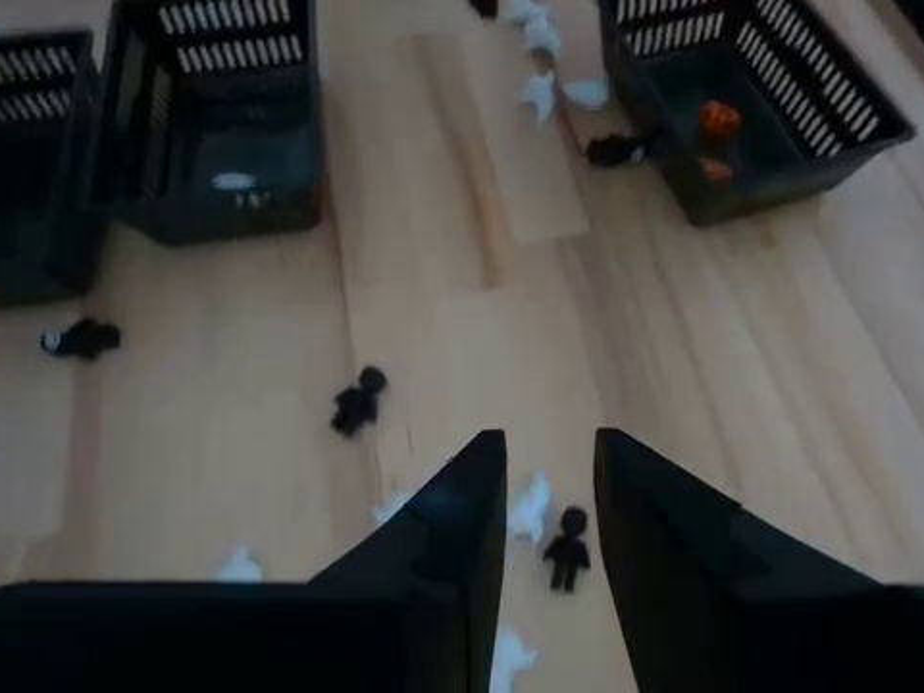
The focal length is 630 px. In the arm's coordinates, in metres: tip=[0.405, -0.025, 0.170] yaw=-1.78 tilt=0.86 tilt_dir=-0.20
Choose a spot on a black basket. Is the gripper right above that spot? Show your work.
Black basket: pixel (749, 54)
Going straight down, the gripper lands at: (516, 592)
Error right in the picture ≈ 0.150 m
Error up in the picture ≈ 0.309 m
Picture right, in the arm's axes = (cos(yaw), sin(yaw)) = (cos(-1.78), sin(-1.78)) = (-0.208, -0.978)
Picture up, in the arm's axes = (-sin(yaw), cos(yaw)) = (0.978, -0.208)
Move = error right × picture right + error up × picture up = 0.150 × (-0.208, -0.978) + 0.309 × (0.978, -0.208) = (0.271, -0.211) m
New position = tip + move = (0.405, -0.025) + (0.271, -0.211) = (0.676, -0.236) m
Length of the move = √(0.271² + (-0.211)²) = 0.343 m
Lined up (within 0.02 m)? 0.343 ≥ 0.02, so no
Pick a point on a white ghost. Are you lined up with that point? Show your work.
White ghost: pixel (528, 513)
Going straight down, the gripper lands at: (516, 592)
Error right in the picture ≈ 0.005 m
Error up in the picture ≈ 0.031 m
Picture right, in the arm's axes = (cos(yaw), sin(yaw)) = (cos(-1.78), sin(-1.78)) = (-0.208, -0.978)
Picture up, in the arm's axes = (-sin(yaw), cos(yaw)) = (0.978, -0.208)
Move = error right × picture right + error up × picture up = 0.005 × (-0.208, -0.978) + 0.031 × (0.978, -0.208) = (0.029, -0.011) m
New position = tip + move = (0.405, -0.025) + (0.029, -0.011) = (0.434, -0.036) m
Length of the move = √(0.029² + (-0.011)²) = 0.031 m
Lined up (within 0.02 m)? 0.031 ≥ 0.02, so no
